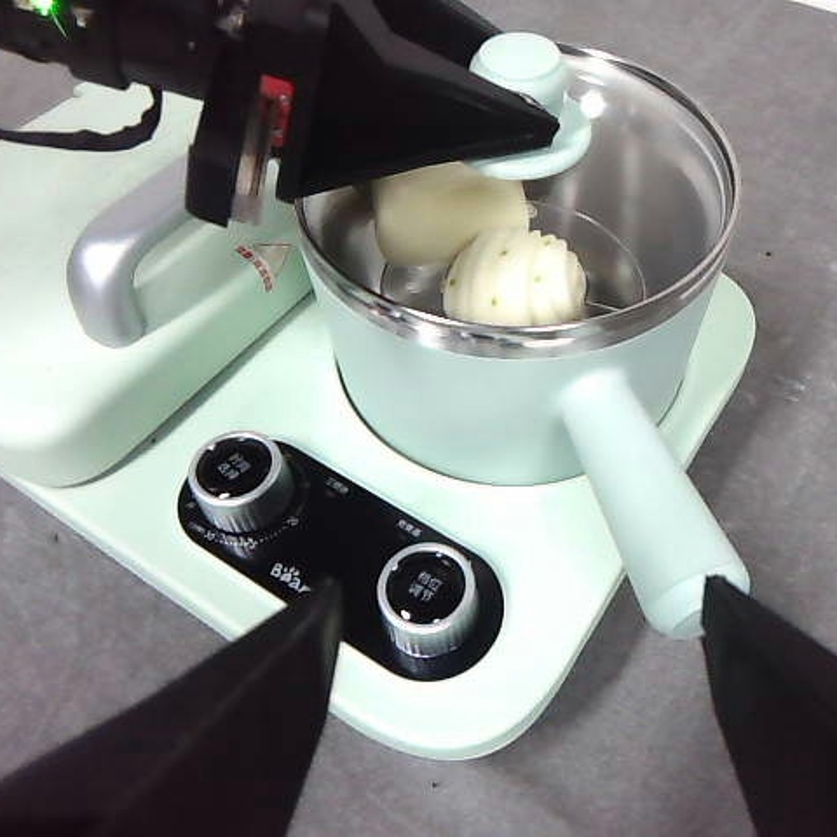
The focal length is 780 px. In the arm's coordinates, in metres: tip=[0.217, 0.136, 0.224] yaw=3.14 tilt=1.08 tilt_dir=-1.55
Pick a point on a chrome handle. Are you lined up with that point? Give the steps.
Chrome handle: pixel (108, 251)
Spot straight below the gripper: below the image
Offset right in the image ~ -0.148 m
Offset up in the image ~ 0.167 m
Image right, in the arm's axes = (cos(yaw), sin(yaw)) = (cos(3.14), sin(3.14)) = (-1.000, 0.002)
Image up, in the arm's axes = (-sin(yaw), cos(yaw)) = (-0.002, -1.000)
Move = offset right * image right + offset up * image up = -0.148 * (-1.000, 0.002) + 0.167 * (-0.002, -1.000) = (0.148, -0.167) m
Goal = tip + move = (0.217, 0.136) + (0.148, -0.167) = (0.365, -0.031) m
Distance to move = sqrt(0.148**2 + (-0.167)**2) = 0.223 m
Lined up (within 0.02 m)? 0.223 >= 0.02, so no
